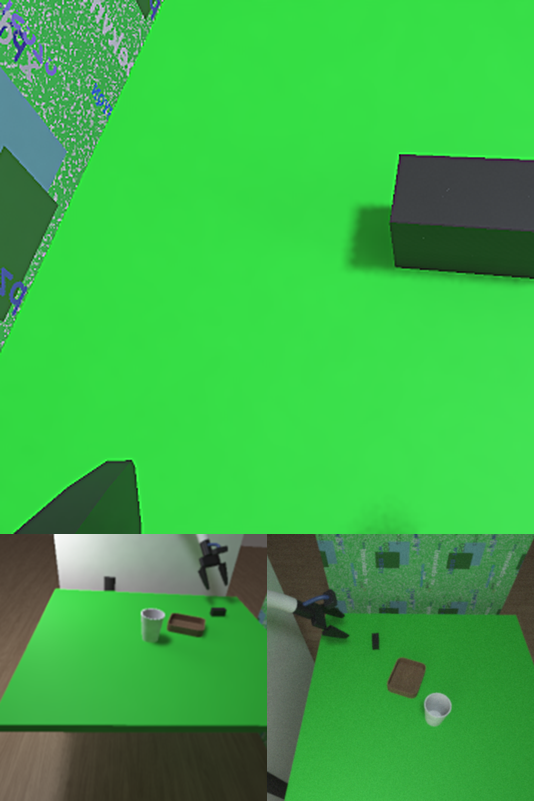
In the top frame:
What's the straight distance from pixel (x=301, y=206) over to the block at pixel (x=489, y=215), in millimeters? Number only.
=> 83
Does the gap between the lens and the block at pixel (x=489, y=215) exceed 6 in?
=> yes
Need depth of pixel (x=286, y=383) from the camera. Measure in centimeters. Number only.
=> 24
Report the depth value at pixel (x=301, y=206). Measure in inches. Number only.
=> 11
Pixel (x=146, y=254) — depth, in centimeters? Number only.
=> 28
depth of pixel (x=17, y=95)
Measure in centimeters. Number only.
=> 50
